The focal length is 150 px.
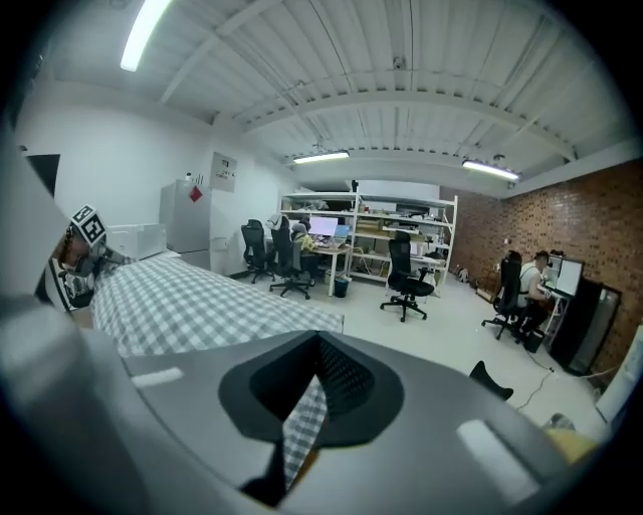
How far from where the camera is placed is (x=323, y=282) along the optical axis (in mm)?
2819

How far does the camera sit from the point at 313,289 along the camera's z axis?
2.47m

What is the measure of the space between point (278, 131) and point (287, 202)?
5.009 ft

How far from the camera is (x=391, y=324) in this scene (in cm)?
159.9

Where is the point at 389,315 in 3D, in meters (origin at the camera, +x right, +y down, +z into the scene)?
(0.870, 0.805, 1.794)

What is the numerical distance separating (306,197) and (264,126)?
5.813 ft

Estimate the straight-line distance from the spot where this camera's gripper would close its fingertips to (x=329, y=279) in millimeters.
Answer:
2517

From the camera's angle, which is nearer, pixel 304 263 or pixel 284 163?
pixel 304 263

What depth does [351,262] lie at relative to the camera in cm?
285.9

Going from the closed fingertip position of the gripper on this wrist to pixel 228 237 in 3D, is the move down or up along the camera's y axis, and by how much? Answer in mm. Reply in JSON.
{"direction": "up", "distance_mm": 292}

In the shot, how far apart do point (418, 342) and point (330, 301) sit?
1.22 meters

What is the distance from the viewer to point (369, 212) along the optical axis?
2.75 meters

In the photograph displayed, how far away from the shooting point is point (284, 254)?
1.85 m

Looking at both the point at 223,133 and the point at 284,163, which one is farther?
the point at 284,163

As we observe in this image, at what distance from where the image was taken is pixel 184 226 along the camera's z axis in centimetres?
130.4

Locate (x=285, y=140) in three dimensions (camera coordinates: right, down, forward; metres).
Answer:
(-0.704, -2.203, 2.549)

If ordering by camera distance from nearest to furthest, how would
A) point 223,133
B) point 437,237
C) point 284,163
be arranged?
point 223,133
point 437,237
point 284,163

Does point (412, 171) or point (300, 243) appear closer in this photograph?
point (300, 243)

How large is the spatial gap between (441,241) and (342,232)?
1.82 meters

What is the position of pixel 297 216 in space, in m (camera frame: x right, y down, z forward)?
(-0.560, -0.846, 3.495)

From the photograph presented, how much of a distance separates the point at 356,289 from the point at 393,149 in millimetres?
2776

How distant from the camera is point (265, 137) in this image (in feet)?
7.95

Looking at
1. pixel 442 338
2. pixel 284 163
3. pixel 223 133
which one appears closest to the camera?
pixel 442 338

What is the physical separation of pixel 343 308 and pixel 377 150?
116.93 inches

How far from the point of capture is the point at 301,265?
197.5cm

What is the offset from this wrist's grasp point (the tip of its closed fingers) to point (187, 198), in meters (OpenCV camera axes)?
(-1.441, -0.637, 1.167)

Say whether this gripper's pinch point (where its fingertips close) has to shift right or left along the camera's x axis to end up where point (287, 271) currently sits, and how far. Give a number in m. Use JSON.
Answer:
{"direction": "left", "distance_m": 0.420}
